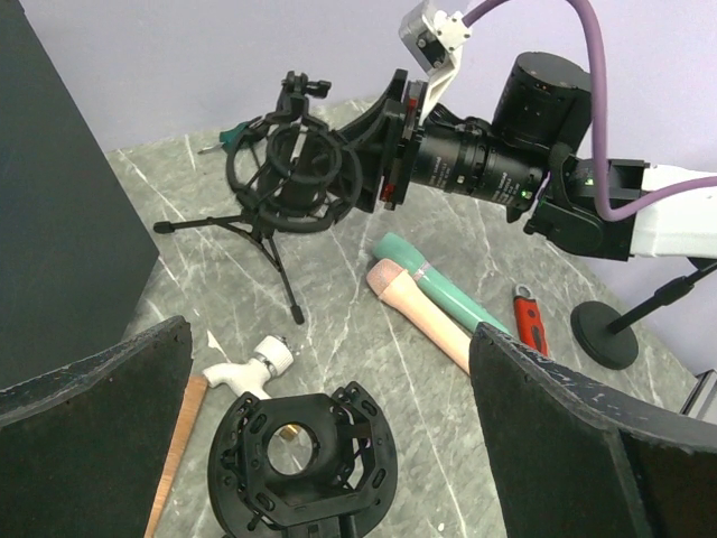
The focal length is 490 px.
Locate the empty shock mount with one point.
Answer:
(301, 454)

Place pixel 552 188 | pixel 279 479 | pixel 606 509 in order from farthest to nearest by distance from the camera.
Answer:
pixel 552 188
pixel 279 479
pixel 606 509

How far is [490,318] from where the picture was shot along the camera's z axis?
0.62 m

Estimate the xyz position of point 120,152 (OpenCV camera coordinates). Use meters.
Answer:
(-0.297, -0.145, 0.596)

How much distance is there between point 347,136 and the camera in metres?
0.43

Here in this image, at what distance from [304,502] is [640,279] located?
2.449 ft

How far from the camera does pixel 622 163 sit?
394 mm

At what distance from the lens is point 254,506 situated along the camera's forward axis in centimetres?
23.2

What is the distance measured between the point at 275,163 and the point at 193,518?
1.000ft

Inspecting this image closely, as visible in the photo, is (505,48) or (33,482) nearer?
(33,482)

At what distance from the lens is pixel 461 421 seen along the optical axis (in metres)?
0.55

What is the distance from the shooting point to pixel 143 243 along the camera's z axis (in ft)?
1.54

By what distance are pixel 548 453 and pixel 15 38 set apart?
38.2cm

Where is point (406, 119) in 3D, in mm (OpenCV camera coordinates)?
(36, -115, 372)

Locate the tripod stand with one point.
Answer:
(267, 230)

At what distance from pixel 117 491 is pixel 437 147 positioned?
0.35m

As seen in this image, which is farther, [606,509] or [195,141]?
[195,141]

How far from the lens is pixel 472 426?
0.56m

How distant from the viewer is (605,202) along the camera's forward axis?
0.36m
